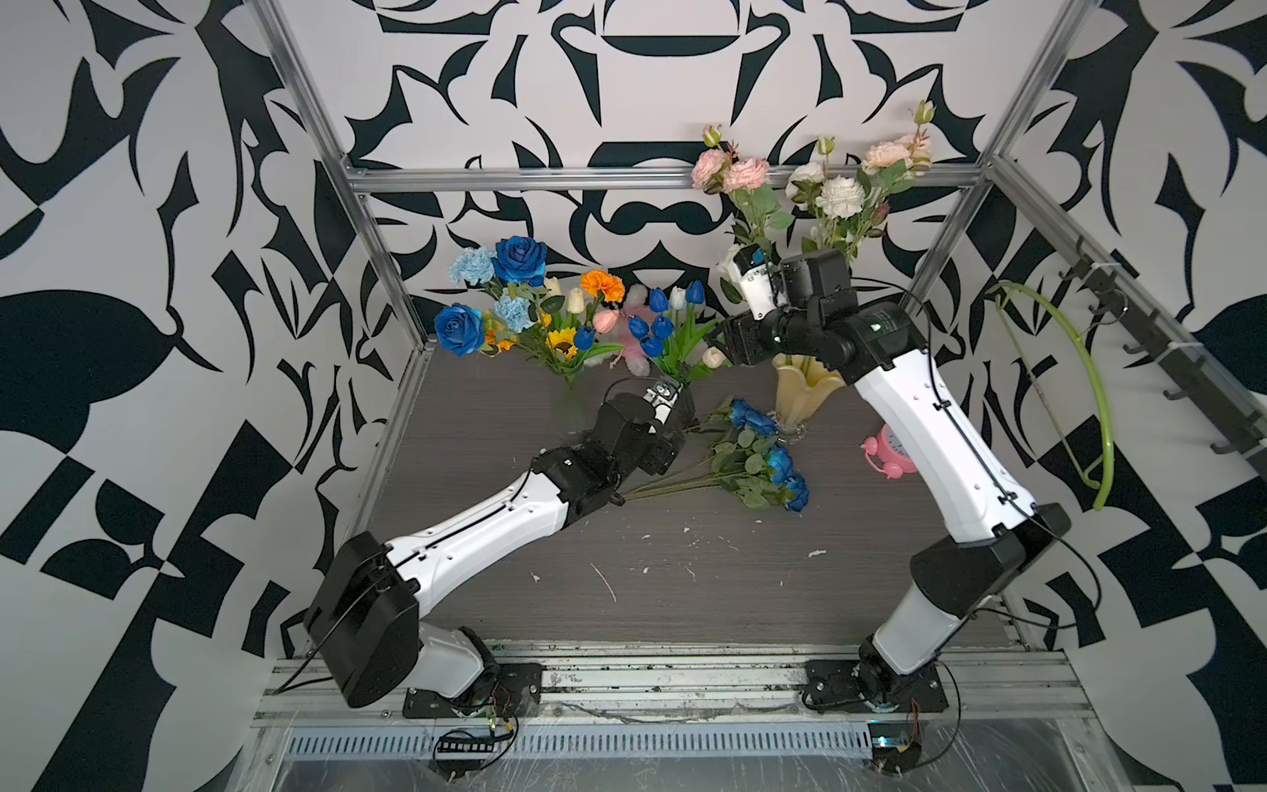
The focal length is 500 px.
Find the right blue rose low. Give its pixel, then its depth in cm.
(798, 498), 91.1 cm
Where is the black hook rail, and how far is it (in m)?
(1167, 341), 0.604 m
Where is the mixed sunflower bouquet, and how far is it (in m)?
(505, 295), 0.668 m
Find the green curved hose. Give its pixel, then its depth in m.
(1104, 497), 0.684 m
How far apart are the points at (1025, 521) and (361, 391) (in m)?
1.058
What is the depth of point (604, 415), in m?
0.589
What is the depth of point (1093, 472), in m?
0.706
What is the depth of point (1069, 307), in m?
0.790
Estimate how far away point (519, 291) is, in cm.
66.6
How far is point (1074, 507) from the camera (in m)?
0.765
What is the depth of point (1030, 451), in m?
0.857
